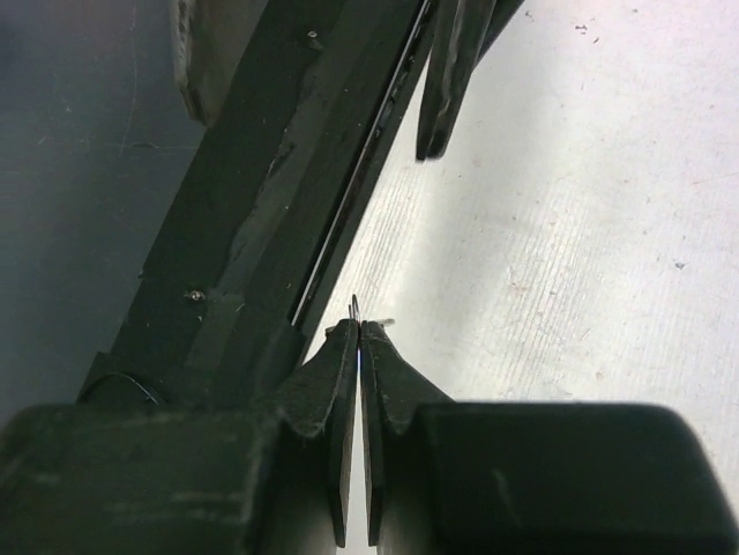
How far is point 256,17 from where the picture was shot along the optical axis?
1.340ft

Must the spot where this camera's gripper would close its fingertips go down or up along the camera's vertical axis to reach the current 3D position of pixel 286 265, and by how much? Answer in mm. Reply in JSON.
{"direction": "up", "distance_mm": 27}

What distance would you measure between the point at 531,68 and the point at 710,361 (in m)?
0.245

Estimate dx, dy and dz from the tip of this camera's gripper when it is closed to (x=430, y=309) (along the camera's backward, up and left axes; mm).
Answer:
(-177, -5, -48)

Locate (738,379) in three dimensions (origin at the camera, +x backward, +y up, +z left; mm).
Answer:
(-285, -66, -235)

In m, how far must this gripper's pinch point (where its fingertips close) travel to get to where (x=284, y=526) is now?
0.099

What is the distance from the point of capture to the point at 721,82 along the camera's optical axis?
32.8 centimetres

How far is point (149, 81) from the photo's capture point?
1.352 ft

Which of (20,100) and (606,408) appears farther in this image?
(20,100)

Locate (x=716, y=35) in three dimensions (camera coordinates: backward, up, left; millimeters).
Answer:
(-337, 180, -261)

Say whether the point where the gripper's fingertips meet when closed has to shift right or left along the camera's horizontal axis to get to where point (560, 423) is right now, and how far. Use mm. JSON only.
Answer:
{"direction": "right", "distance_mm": 17}

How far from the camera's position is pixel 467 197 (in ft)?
1.115

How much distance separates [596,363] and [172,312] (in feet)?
1.024

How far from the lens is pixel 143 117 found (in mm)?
404

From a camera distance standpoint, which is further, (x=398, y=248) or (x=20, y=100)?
(x=20, y=100)

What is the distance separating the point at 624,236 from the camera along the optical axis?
1.034 feet

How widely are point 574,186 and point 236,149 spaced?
26.9cm

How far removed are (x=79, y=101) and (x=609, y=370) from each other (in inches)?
19.69

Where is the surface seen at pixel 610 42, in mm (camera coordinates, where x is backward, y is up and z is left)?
(-349, 181, -189)

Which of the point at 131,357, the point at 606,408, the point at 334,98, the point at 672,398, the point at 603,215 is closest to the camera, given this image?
the point at 606,408

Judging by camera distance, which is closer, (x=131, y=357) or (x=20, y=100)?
(x=131, y=357)

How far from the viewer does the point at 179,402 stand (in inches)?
13.37

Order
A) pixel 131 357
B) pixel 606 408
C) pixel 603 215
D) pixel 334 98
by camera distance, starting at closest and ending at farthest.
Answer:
pixel 606 408 → pixel 603 215 → pixel 131 357 → pixel 334 98

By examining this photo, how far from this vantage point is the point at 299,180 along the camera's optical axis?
0.365 metres

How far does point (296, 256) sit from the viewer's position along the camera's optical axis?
0.352 meters

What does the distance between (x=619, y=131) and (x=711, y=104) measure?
2.61 inches

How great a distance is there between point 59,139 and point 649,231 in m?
0.499
